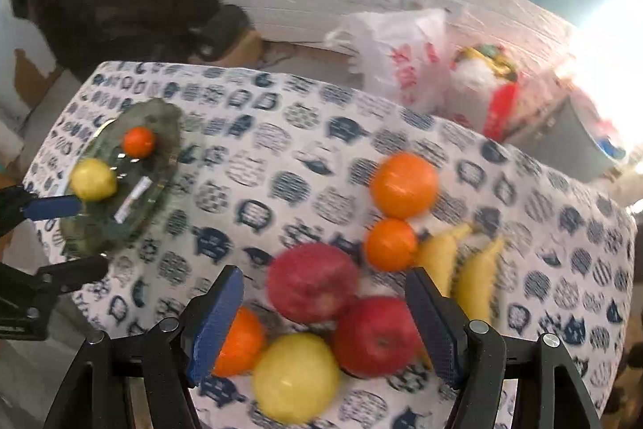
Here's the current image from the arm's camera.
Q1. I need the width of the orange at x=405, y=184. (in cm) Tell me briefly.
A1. I'd put it at 6.3 centimeters.

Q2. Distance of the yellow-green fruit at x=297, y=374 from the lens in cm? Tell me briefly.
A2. Maybe 16.7 centimeters.

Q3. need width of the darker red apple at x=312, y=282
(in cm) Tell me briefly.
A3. Probably around 7.1 centimeters.

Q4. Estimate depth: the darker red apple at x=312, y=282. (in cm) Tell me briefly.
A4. Around 19.1 centimeters.

